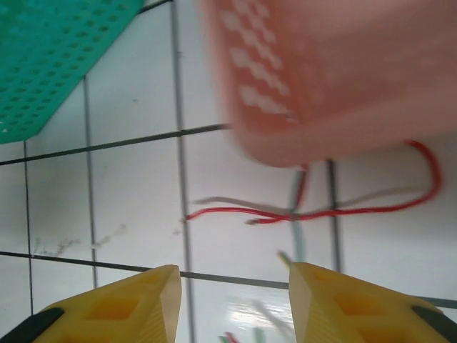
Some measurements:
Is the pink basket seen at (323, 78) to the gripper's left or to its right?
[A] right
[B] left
A
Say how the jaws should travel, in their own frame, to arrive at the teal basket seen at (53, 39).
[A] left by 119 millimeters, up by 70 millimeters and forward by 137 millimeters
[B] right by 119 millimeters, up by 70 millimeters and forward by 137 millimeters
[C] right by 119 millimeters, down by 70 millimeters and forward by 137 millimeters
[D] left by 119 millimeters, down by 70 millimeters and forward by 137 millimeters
A
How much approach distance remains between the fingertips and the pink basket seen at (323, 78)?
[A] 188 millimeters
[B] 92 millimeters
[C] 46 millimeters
B
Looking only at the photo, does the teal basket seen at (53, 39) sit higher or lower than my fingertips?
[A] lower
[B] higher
B
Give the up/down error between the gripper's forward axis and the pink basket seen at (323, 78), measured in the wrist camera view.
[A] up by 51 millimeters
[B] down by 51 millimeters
A
